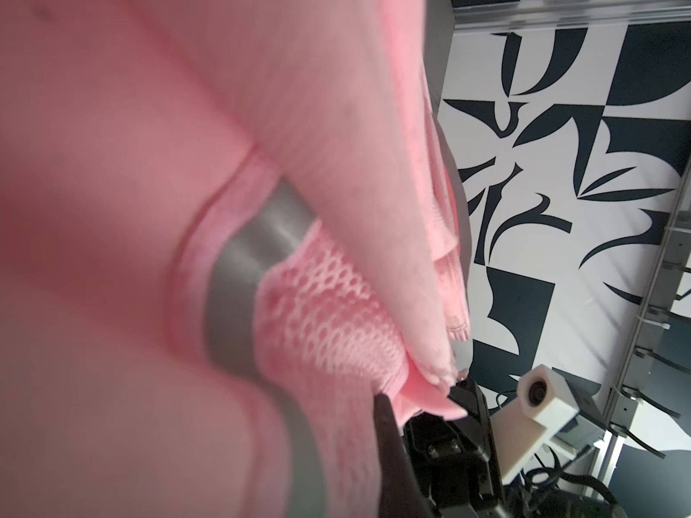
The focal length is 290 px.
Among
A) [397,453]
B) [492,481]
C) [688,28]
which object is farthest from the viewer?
[688,28]

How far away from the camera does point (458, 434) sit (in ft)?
0.725

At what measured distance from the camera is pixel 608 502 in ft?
0.701

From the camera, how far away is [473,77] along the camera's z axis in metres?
0.614

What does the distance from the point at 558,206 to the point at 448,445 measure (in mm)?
545

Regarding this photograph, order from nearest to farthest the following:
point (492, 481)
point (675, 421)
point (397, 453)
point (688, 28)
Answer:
point (397, 453) < point (492, 481) < point (688, 28) < point (675, 421)

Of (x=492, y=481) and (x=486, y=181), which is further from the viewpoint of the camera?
(x=486, y=181)

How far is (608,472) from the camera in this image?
56.0 centimetres

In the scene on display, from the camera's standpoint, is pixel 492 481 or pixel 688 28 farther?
pixel 688 28

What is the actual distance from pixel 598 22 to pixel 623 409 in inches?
26.74

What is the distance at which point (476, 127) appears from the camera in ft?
2.043

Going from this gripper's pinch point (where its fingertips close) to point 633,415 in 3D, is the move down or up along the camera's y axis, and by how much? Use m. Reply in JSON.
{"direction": "down", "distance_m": 0.228}

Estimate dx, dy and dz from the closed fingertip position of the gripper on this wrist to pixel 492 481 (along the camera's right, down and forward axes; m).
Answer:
(0.103, 0.103, 0.115)

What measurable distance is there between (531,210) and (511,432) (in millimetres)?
504

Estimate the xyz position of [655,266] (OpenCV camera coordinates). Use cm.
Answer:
(55.9, 1.2, 49.8)

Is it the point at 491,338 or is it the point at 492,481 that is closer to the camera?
the point at 492,481

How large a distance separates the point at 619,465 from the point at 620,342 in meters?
0.228

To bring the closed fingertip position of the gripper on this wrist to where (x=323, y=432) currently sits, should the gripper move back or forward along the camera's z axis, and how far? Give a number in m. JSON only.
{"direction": "back", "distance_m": 0.025}

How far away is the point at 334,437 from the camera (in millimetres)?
76

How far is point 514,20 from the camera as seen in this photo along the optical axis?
0.553 metres

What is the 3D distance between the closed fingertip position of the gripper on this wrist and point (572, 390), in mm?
195

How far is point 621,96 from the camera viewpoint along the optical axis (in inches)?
19.82

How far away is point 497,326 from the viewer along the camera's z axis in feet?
2.111

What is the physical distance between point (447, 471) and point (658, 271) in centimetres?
55.9

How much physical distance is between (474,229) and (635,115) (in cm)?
33.2

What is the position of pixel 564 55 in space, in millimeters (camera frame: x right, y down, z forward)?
(430, -373, 536)

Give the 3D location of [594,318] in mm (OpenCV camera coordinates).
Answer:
(496, 111, 558)
